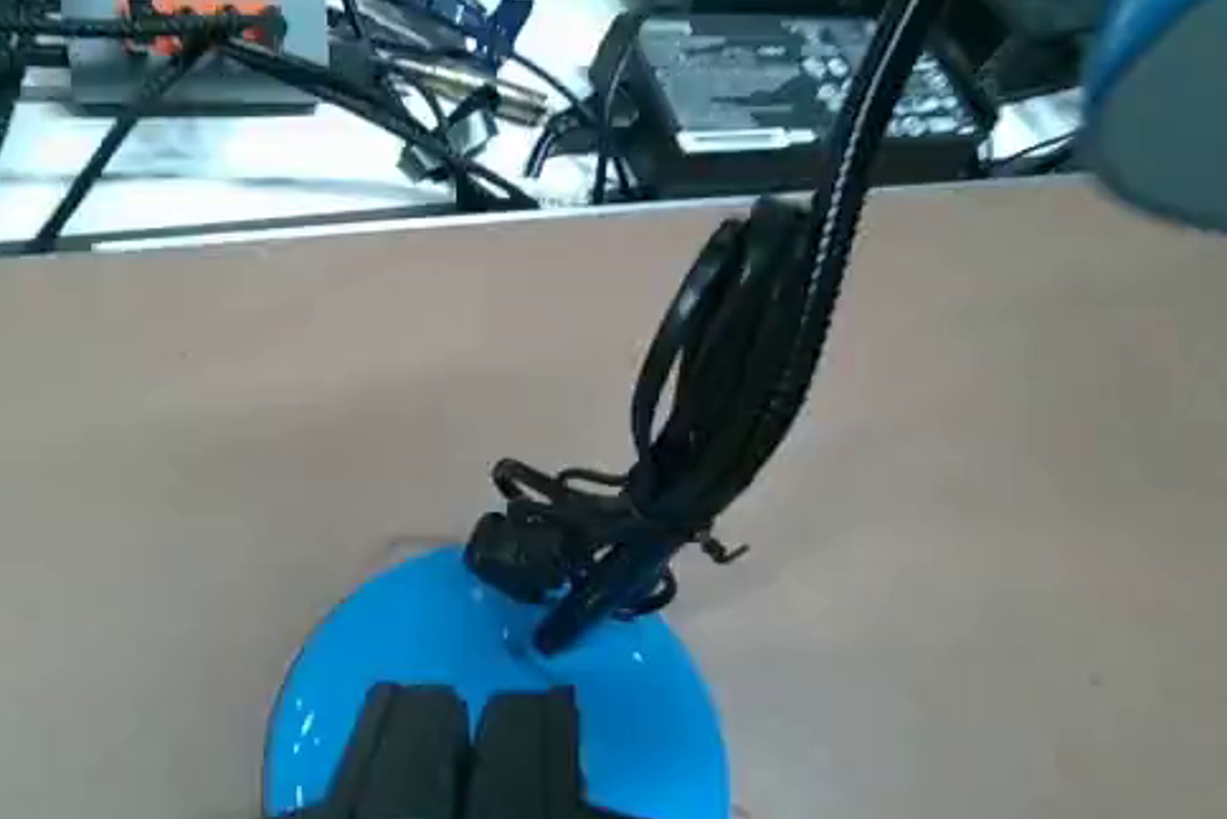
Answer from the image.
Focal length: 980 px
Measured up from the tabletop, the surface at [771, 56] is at 2.7 cm.
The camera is 29.4 cm above the tabletop.
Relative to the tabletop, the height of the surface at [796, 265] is 17.5 cm.
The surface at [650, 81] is 2.5 cm above the tabletop.
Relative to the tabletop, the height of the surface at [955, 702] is 0.0 cm.
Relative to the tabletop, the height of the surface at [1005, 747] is 0.0 cm.
